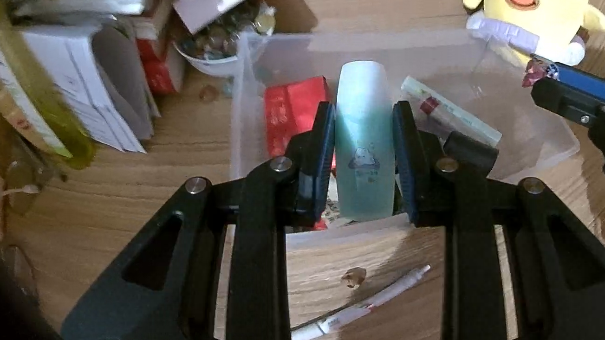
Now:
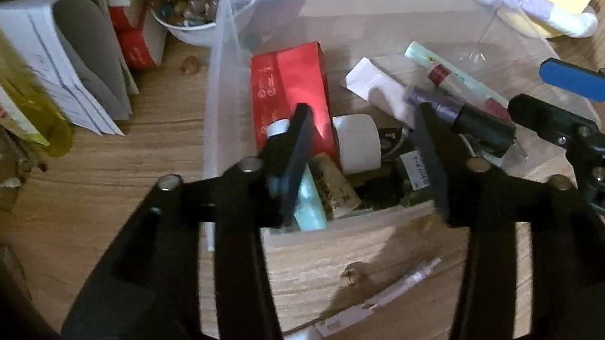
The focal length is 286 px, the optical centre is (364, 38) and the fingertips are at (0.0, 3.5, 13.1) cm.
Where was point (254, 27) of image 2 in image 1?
[267, 62]
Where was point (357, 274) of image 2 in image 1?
[356, 278]
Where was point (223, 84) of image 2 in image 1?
[243, 111]
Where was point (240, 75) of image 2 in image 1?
[255, 104]
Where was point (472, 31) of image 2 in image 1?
[466, 64]
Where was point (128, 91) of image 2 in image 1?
[151, 113]
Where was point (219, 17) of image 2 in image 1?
[240, 53]
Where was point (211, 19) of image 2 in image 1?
[230, 54]
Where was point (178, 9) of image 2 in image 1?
[199, 43]
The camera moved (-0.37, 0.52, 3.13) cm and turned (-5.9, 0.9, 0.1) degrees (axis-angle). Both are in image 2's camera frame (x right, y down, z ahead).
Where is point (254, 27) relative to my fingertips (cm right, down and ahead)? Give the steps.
Match in image 1: (267, 62)
Lens distortion: small
With the camera's turn undone = (267, 62) rotated by (5.9, -0.9, -0.1) degrees = (262, 33)
Disparity in x = 262 - 254 = 8 px, too small to triangulate
Estimated depth ≈ 20.8 cm
Right of the camera ≈ -8.5 cm
Down from the camera ≈ -0.9 cm
From the fingertips = (right, down, depth) - fingertips = (-8.5, -0.9, 20.8) - (0.0, 3.5, 13.1) = (-8.5, -4.4, 7.7) cm
If I closed now, would that point be between the fingertips? no
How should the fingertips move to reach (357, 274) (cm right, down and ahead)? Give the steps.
Match in image 1: (356, 278)
Lens distortion: too large to triangulate
Estimated depth ≈ 13.5 cm
Right of the camera ≈ -0.5 cm
Down from the camera ≈ 15.0 cm
From the fingertips = (right, down, depth) - fingertips = (-0.5, 15.0, 13.5) - (0.0, 3.5, 13.1) = (-0.5, 11.5, 0.4) cm
If I closed now, would that point be between the fingertips? no
